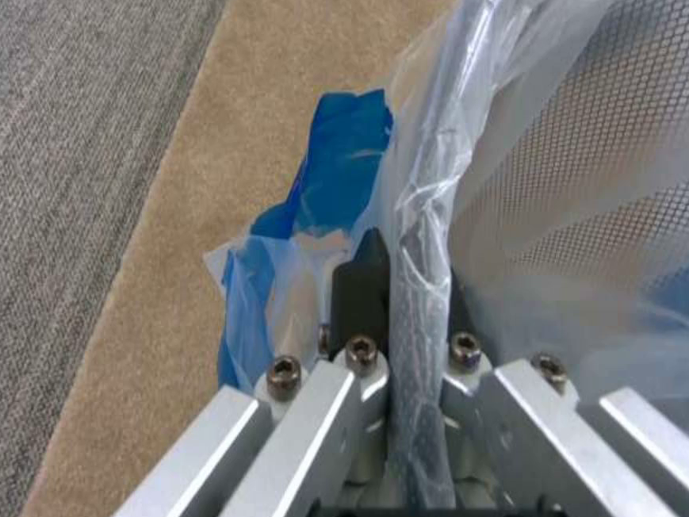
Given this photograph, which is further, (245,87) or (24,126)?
(245,87)

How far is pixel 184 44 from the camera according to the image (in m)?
0.518

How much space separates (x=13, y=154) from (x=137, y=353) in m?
0.215

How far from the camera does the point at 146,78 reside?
19.17 inches

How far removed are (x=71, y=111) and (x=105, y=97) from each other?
0.037 m

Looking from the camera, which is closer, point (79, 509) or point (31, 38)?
point (79, 509)

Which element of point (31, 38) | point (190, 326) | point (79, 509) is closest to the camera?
point (79, 509)

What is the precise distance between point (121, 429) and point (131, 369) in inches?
1.66

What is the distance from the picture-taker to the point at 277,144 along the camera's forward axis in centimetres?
50.7

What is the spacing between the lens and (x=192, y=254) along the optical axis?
432 mm

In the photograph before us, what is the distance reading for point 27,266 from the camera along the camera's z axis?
0.384 metres

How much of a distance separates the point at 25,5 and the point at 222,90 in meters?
0.240

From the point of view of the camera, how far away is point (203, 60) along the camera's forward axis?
0.515 m

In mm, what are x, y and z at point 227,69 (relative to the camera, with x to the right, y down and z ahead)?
(-158, -192, 521)

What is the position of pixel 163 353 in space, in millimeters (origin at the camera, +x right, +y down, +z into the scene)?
(-183, 72, 393)

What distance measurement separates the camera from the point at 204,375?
0.398 metres

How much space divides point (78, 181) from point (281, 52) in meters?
0.288

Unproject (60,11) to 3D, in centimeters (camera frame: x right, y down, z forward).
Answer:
(-35.4, -23.1, 48.1)

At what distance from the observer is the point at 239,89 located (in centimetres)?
51.7

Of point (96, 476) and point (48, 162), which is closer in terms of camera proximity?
point (96, 476)

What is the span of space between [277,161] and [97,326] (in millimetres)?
244

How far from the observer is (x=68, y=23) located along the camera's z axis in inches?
18.86

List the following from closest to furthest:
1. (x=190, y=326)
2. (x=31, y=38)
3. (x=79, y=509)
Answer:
(x=79, y=509) < (x=190, y=326) < (x=31, y=38)
